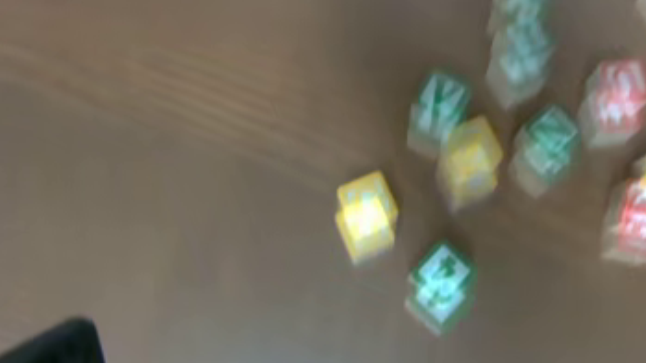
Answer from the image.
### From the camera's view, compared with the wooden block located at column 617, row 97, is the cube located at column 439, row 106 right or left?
left

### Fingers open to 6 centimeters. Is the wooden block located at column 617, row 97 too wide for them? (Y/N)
N

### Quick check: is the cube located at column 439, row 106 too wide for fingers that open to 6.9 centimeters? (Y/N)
N

